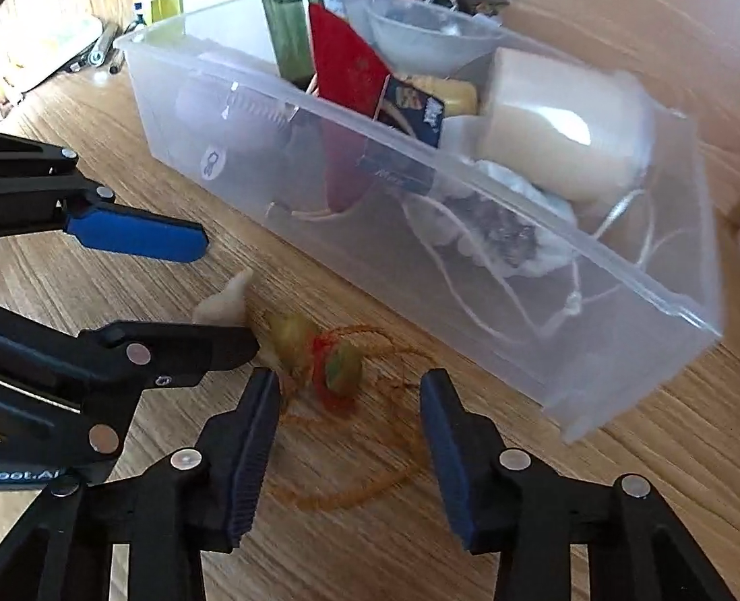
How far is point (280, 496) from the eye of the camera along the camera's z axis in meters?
0.116

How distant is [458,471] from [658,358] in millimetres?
62

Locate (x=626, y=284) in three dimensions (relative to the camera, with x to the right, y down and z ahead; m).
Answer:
(0.061, -0.003, 0.085)

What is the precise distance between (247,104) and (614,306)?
0.126m

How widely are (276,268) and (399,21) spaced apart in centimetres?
19.1

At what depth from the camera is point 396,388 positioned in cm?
14.3

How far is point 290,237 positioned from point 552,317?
10.9 cm

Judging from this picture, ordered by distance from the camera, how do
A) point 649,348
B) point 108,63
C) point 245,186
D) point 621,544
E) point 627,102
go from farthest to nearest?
point 108,63 → point 245,186 → point 627,102 → point 649,348 → point 621,544

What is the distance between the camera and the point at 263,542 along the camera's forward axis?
0.107 m

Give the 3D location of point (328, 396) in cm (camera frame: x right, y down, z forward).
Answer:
(-1.4, 3.2, 13.8)

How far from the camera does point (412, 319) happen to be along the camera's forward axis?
159mm

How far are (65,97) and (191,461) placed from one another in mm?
339

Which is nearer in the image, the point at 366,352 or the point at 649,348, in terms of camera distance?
the point at 649,348

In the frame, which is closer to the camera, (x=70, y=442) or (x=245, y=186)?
(x=70, y=442)

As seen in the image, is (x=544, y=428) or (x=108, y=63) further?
(x=108, y=63)

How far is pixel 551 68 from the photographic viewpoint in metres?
0.133

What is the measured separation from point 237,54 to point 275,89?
13.9cm

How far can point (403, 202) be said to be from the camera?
0.382ft

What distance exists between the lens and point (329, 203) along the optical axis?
139 mm

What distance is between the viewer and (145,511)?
6.0cm

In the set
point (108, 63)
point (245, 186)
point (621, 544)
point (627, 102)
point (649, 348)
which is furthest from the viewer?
point (108, 63)

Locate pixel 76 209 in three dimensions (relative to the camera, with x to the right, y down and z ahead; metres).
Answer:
(-0.097, -0.029, 0.111)

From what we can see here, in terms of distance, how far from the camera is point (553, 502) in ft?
0.216
